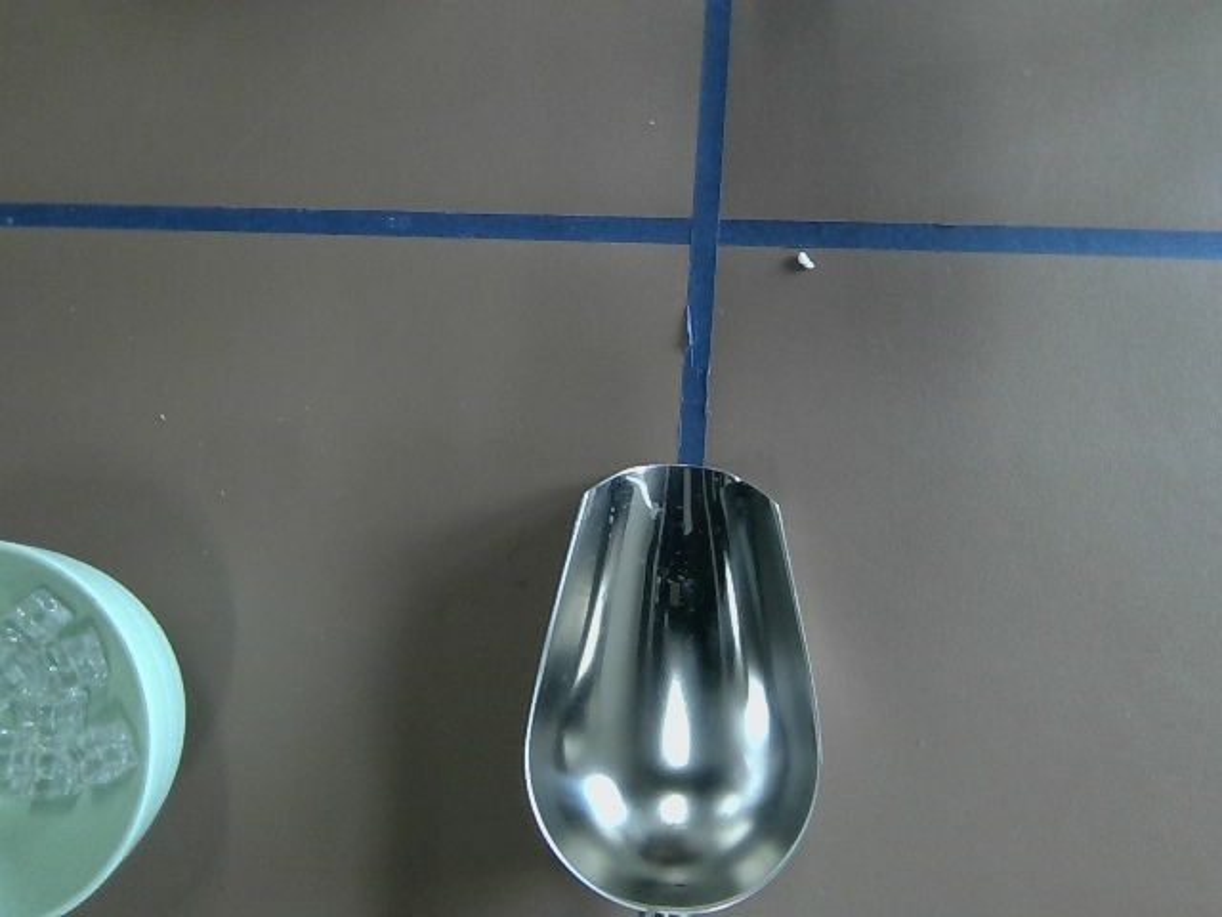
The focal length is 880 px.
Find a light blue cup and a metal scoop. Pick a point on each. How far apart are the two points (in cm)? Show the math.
Light blue cup: pixel (62, 849), depth ≈ 34.1 cm
Metal scoop: pixel (673, 734), depth ≈ 30.2 cm
Gap across the image ≈ 24.1 cm
Depth gap = 34.1 - 30.2 = 3.9 cm
Distance = √(gap across the image² + depth gap²) = √(24.1² + 3.9²) = 24.4 cm
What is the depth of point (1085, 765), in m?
0.317
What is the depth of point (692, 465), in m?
0.334
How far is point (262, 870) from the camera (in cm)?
34.7
